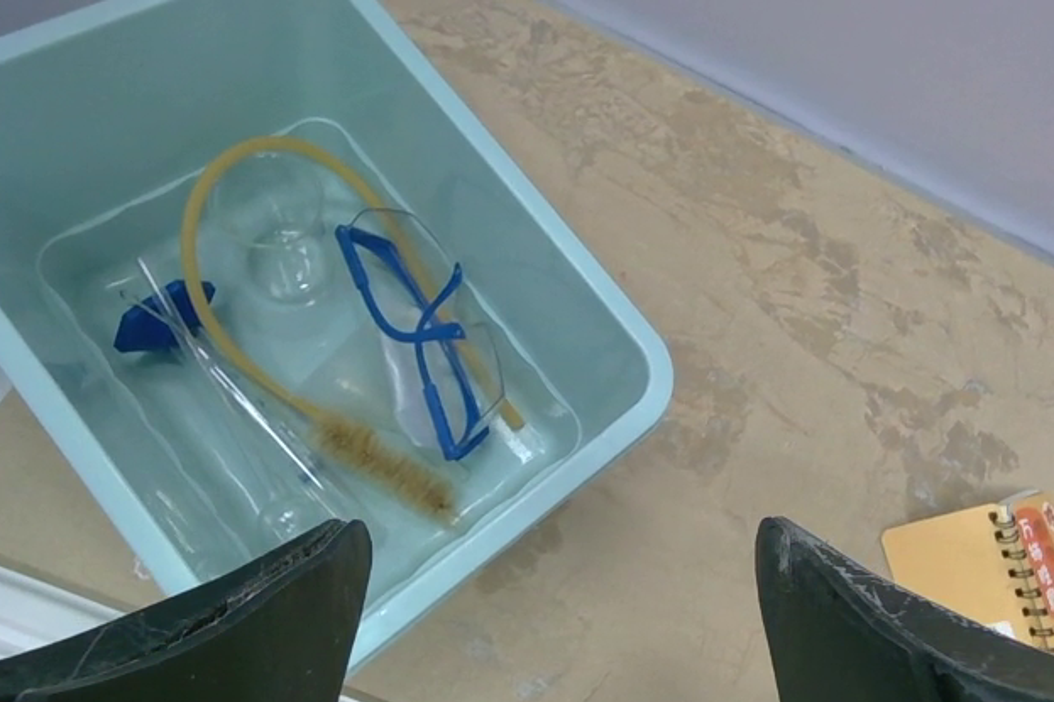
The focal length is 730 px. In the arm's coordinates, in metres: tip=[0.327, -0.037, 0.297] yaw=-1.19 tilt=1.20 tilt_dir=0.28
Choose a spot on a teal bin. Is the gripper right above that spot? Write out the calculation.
Teal bin: pixel (51, 134)
Going straight down, the gripper lands at: (460, 627)
Gap right in the picture ≈ -0.206 m
Gap up in the picture ≈ 0.206 m
Picture right, in the arm's axes = (cos(yaw), sin(yaw)) = (cos(-1.19), sin(-1.19)) = (0.372, -0.928)
Picture up, in the arm's axes = (-sin(yaw), cos(yaw)) = (0.928, 0.372)
Move = gap right × picture right + gap up × picture up = -0.206 × (0.372, -0.928) + 0.206 × (0.928, 0.372) = (0.115, 0.268) m
New position = tip + move = (0.327, -0.037) + (0.115, 0.268) = (0.442, 0.231) m
Distance to move = √(0.115² + 0.268²) = 0.292 m
Lined up (within 0.02 m)? 0.292 ≥ 0.02, so no
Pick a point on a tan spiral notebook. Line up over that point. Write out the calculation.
Tan spiral notebook: pixel (983, 559)
Going straight down, the gripper lands at: (460, 627)
Gap right in the picture ≈ 0.329 m
Gap up in the picture ≈ 0.045 m
Picture right, in the arm's axes = (cos(yaw), sin(yaw)) = (cos(-1.19), sin(-1.19)) = (0.372, -0.928)
Picture up, in the arm's axes = (-sin(yaw), cos(yaw)) = (0.928, 0.372)
Move = gap right × picture right + gap up × picture up = 0.329 × (0.372, -0.928) + 0.045 × (0.928, 0.372) = (0.164, -0.289) m
New position = tip + move = (0.327, -0.037) + (0.164, -0.289) = (0.491, -0.326) m
Distance to move = √(0.164² + (-0.289)²) = 0.332 m
Lined up to begin with (within 0.02 m)? 0.332 ≥ 0.02, so no
